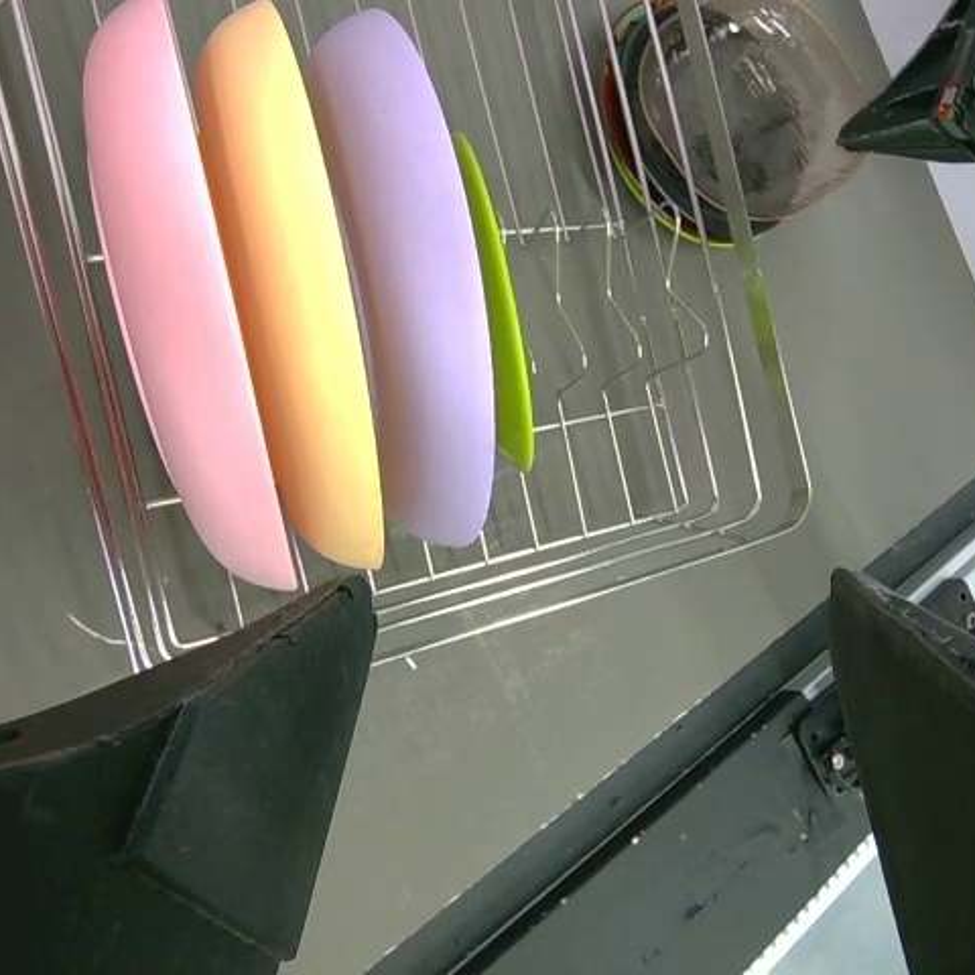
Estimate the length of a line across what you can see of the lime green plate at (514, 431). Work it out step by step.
Actual size ≈ 12.5 cm
Edges: (478, 160), (521, 468)
Size in pixels = √((521 - 478)² + (468 - 160)²) = 311 px
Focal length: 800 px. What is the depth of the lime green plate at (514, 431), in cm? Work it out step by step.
Distance from the camera = focal length × actual size / size in pixels = 800 × 12.5 / 311 = 32.2 cm
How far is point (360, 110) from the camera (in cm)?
22.8
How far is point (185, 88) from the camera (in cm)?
19.8
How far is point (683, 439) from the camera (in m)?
0.505
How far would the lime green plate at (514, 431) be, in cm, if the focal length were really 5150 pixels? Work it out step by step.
Distance from the camera = focal length × actual size / size in pixels = 5150 × 12.5 / 311 = 207.0 cm
